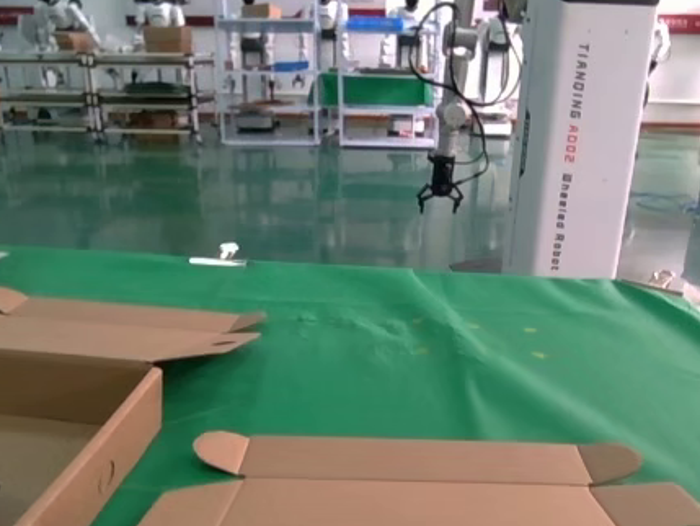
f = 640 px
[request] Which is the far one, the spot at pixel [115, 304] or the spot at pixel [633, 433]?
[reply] the spot at pixel [115, 304]
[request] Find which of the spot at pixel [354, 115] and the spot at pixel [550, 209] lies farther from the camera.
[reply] the spot at pixel [354, 115]
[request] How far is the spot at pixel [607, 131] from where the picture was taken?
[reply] around 1.84 metres
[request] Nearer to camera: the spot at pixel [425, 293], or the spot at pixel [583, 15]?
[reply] the spot at pixel [425, 293]
